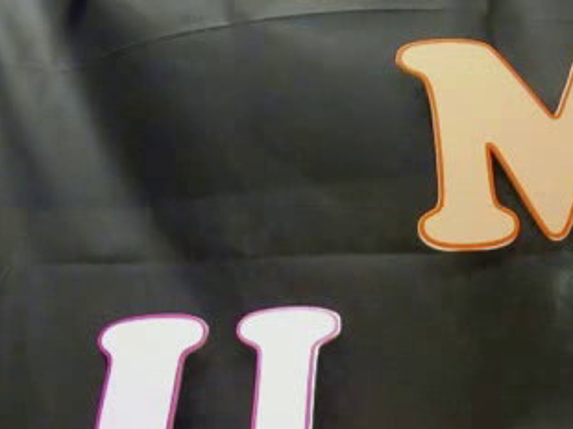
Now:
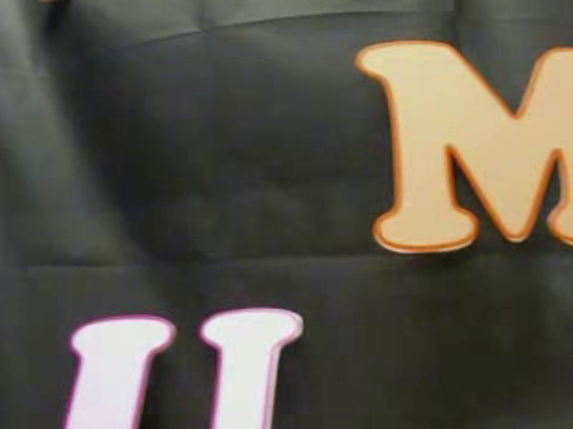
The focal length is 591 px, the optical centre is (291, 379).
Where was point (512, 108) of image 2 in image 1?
[550, 107]
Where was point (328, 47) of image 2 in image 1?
[363, 43]
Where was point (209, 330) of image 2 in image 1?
[246, 328]
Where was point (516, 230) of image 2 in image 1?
[556, 229]
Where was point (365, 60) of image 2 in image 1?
[404, 57]
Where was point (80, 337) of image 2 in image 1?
[108, 336]
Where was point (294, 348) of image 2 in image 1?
[333, 347]
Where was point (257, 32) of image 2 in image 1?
[290, 27]
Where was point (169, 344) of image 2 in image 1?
[202, 344]
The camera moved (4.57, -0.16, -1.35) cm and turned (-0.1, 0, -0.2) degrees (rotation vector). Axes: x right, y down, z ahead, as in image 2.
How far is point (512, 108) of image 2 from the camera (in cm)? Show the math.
In image 1: (550, 107)
Lens distortion: too large to triangulate
Depth by eye: about 64.3 cm
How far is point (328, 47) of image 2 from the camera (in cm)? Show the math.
In image 1: (363, 43)
Lens distortion: too large to triangulate
Depth by eye: about 68.0 cm
